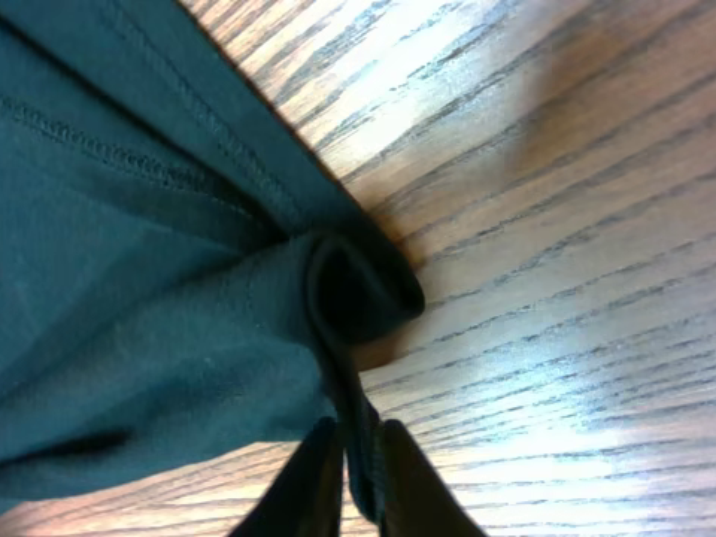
Does pixel <709, 88> sit beyond the 4.8 inches mark from the camera? (Y/N)
N.
Looking at this photo, would you say pixel <203, 245> is nearer to the camera than pixel <109, 491>? (Y/N)
Y.
Tell me which of the black T-shirt at pixel <346, 299> and pixel <618, 221> sits nearer to the lens. Reply in plain English.
Between the black T-shirt at pixel <346, 299> and pixel <618, 221>, the one closer to the camera is pixel <618, 221>.
what depth is pixel <645, 51> at
Reply in plain English.
Pixel <645, 51> is at a depth of 3.6 inches.
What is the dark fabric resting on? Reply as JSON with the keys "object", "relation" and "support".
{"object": "dark fabric", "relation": "on", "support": "wooden surface"}
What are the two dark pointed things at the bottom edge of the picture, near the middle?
Gripper fingertips
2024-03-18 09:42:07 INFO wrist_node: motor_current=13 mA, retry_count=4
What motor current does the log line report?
The log line reports a motor current of 13 mA.
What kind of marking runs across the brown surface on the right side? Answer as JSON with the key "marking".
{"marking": "dark wood grain lines"}
